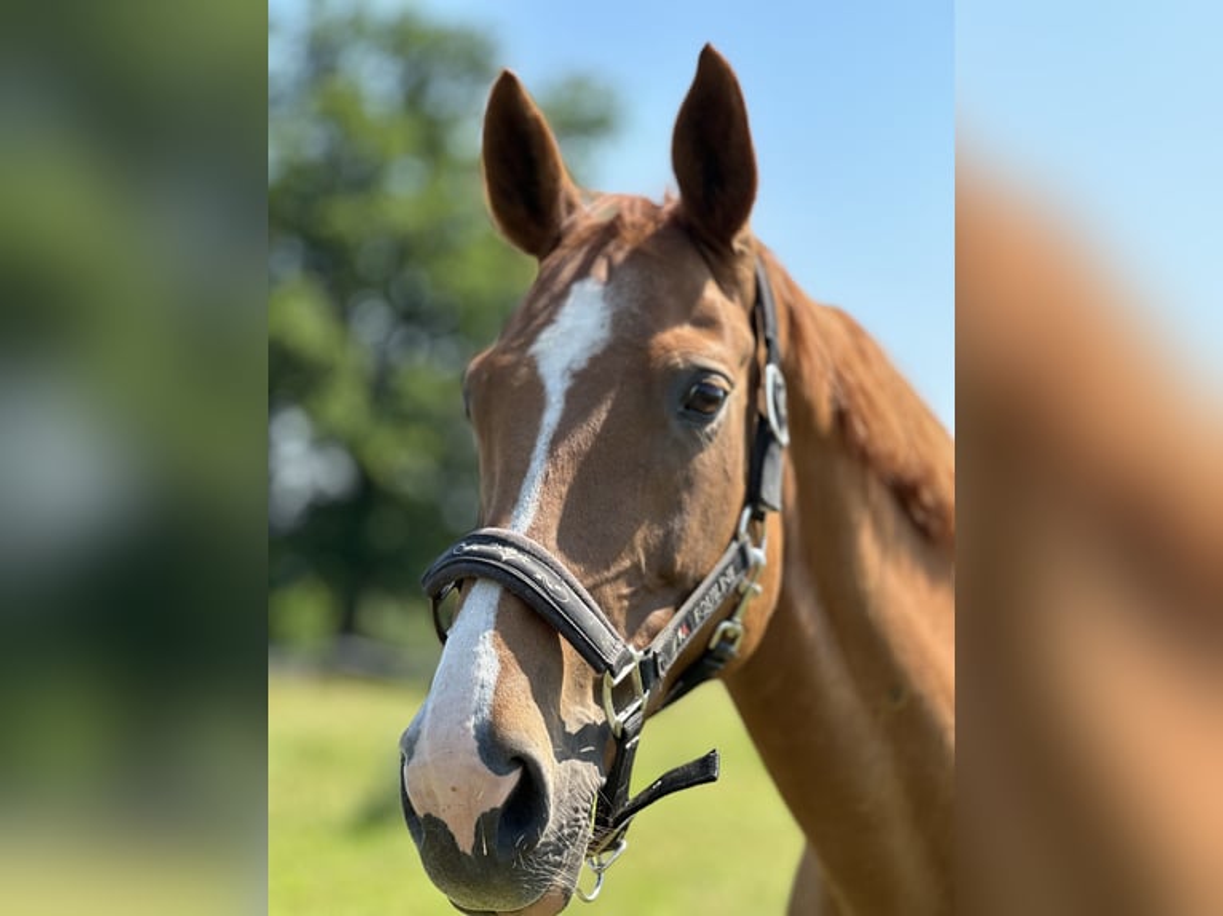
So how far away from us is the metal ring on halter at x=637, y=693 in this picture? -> Looks like 1.343 meters.
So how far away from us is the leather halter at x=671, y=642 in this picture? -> Looks like 1.375 meters.
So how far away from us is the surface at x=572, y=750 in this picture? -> Looks like 1.280 meters.
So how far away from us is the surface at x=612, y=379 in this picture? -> Looks like 1.364 meters.
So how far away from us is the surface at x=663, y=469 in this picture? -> Looks like 1.372 meters.
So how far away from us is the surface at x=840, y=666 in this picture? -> Looks like 1.524 meters.
